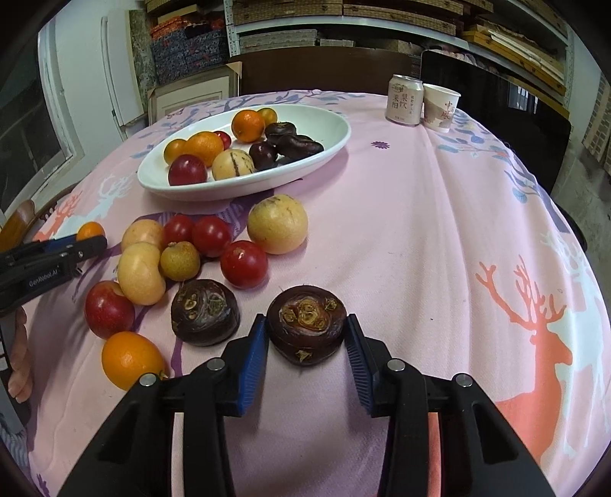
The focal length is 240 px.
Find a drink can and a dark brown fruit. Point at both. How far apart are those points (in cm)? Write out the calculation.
Drink can: at (406, 92), depth ≈ 29.2 cm
Dark brown fruit: at (306, 318), depth ≈ 10.7 cm
Difference across the image ≈ 35.0 cm
Depth difference = 29.2 - 10.7 = 18.5 cm
Straight-line distance = √(difference across the image² + depth difference²) = √(35.0² + 18.5²) = 39.6 cm
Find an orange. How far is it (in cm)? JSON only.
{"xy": [247, 125], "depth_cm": 24.9}
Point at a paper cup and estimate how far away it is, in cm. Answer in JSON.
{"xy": [440, 101], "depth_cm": 28.6}
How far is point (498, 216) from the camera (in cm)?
16.9
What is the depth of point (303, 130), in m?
0.28
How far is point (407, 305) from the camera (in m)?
0.13
